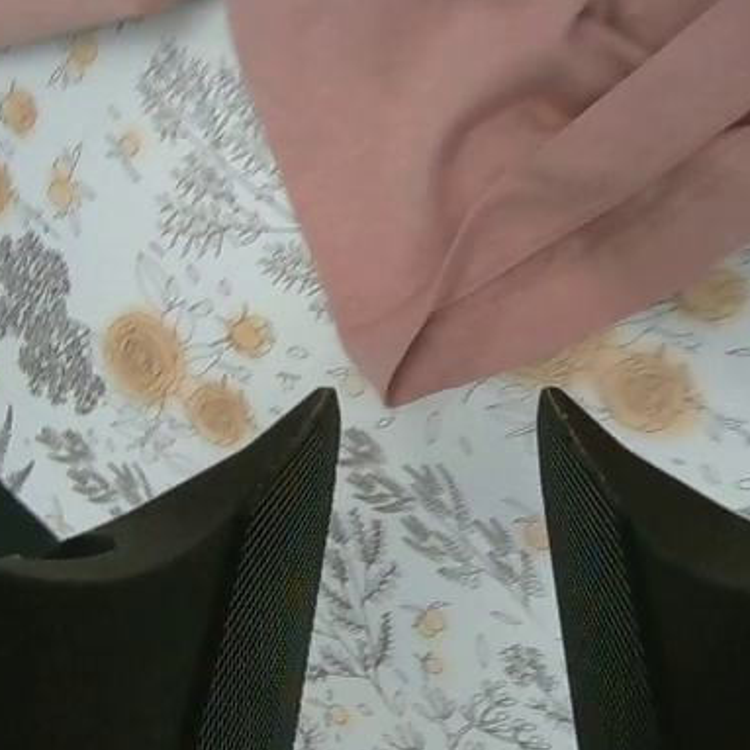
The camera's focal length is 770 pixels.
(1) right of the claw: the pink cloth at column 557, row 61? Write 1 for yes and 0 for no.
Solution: 1
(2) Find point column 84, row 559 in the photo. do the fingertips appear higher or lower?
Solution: The fingertips are higher in the photo.
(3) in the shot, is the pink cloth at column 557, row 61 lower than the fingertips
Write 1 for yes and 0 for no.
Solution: 0.
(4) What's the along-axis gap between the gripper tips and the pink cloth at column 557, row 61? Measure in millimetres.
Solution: To be level with the pink cloth at column 557, row 61, the gripper must still advance 115 millimetres.
